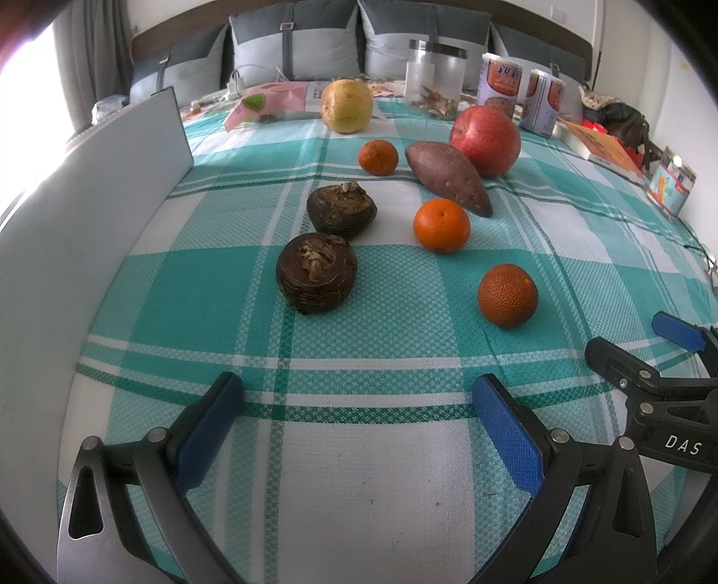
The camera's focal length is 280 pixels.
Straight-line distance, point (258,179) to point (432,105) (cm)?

About 29.0 cm

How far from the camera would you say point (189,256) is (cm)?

About 15.8 cm

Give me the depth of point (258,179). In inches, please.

About 8.4 in

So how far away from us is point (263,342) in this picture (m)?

About 0.124 m

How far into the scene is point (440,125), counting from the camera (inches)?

About 11.8 in

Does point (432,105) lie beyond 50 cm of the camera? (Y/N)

N

